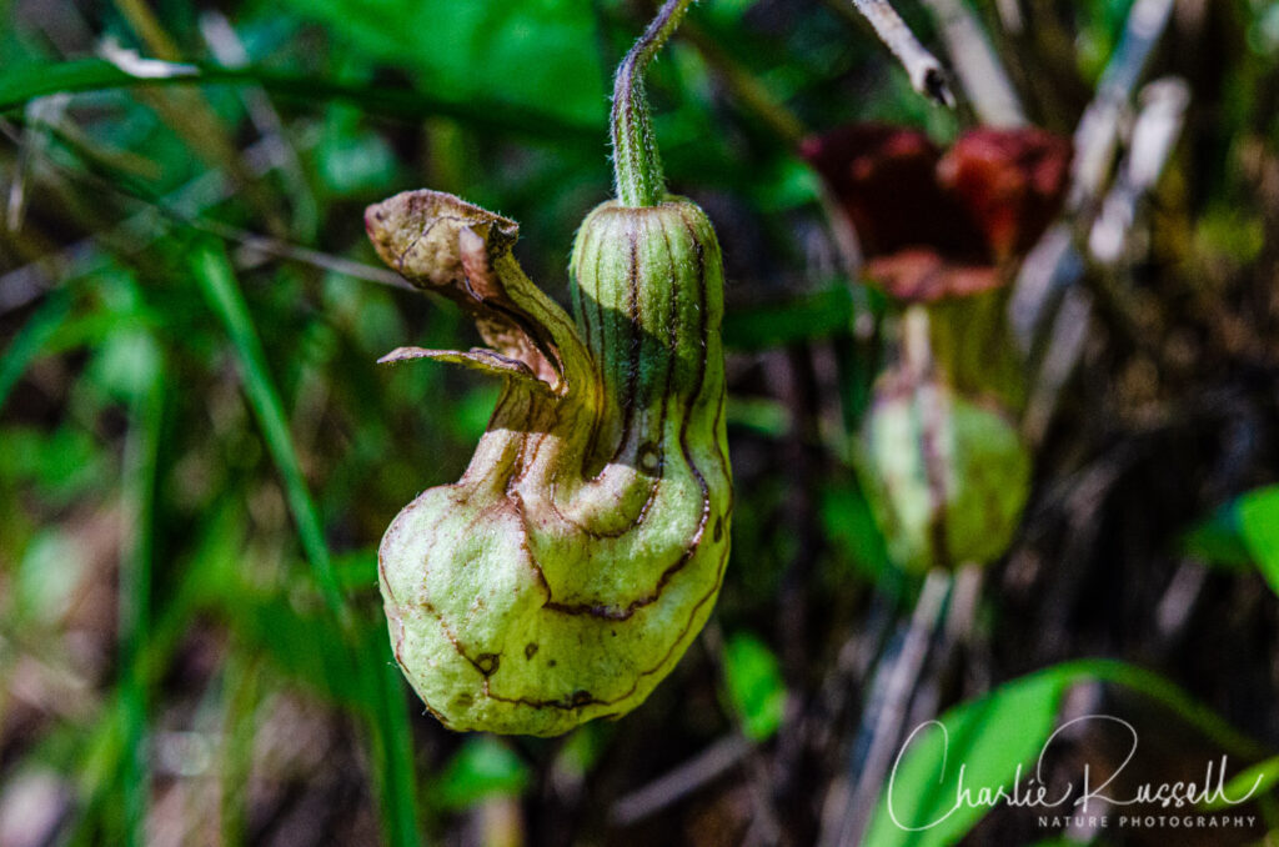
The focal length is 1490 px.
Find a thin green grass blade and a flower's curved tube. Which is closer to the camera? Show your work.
Thin green grass blade: pixel (269, 420), depth: about 12.1 cm
Flower's curved tube: pixel (566, 467), depth: about 9.7 cm
Compare the depths: 9.7 < 12.1
Closer: flower's curved tube
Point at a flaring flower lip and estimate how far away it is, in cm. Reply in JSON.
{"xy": [943, 203], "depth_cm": 12.2}
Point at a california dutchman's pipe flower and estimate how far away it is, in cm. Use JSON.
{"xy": [947, 324], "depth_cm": 13.0}
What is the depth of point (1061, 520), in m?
0.154
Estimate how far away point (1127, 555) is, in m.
0.152
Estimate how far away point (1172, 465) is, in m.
0.151
